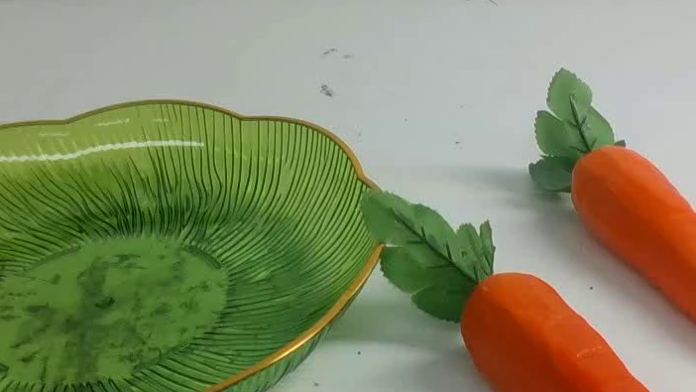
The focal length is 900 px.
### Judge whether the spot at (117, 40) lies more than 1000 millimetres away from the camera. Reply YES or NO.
NO

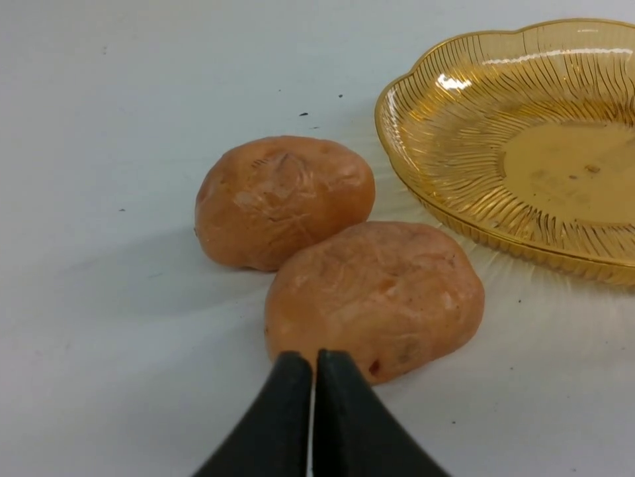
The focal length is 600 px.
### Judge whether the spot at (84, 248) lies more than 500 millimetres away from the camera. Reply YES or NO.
NO

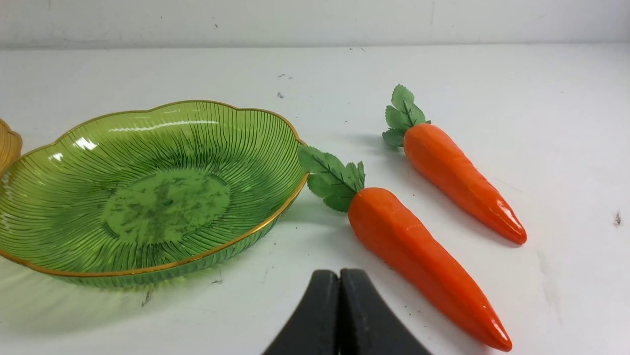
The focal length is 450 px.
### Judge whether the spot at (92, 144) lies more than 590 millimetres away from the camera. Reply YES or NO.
NO

